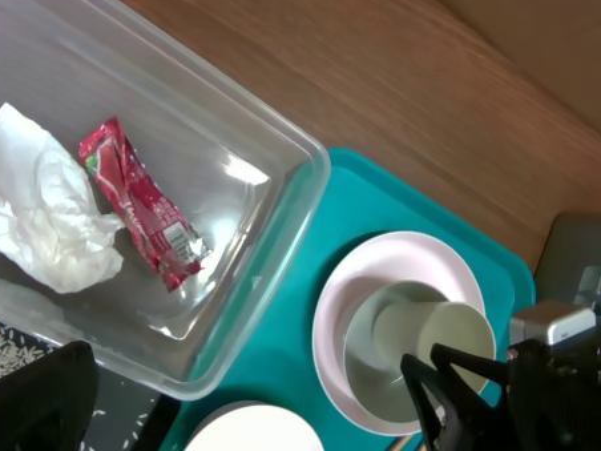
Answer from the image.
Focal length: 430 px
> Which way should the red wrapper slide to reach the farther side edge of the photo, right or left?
right
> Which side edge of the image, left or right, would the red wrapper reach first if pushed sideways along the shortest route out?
left
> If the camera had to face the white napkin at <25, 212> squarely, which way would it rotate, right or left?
left
